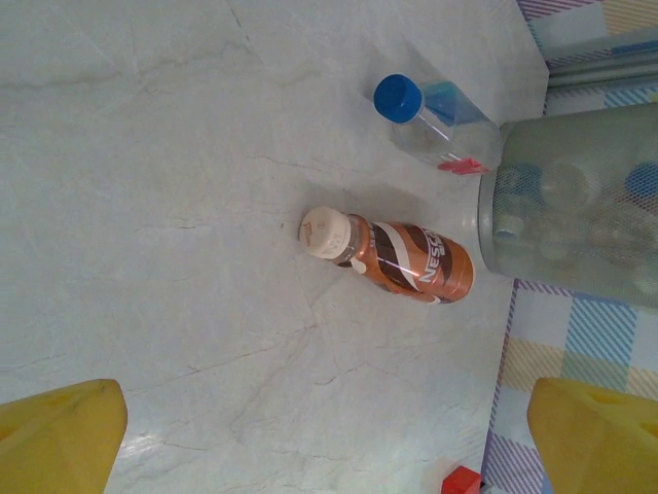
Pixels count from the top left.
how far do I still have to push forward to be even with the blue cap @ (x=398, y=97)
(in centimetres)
23.0 cm

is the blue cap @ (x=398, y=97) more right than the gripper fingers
Yes

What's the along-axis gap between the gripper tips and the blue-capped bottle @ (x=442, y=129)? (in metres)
0.246 m

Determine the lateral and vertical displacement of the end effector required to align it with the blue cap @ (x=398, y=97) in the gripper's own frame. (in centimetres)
Right 5.2 cm, up 4.4 cm

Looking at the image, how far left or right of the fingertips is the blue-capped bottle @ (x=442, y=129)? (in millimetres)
Right 90 mm

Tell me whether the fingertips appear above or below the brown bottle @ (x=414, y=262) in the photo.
Below

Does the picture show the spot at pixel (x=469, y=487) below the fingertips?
Yes

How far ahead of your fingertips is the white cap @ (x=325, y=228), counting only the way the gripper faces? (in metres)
0.163 m

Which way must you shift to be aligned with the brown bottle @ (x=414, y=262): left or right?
Right

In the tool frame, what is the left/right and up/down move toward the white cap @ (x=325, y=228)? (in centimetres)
Right 0.1 cm, down 2.7 cm

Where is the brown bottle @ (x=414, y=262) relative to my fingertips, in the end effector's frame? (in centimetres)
Right 6.5 cm, down 6.3 cm, forward 18.6 cm

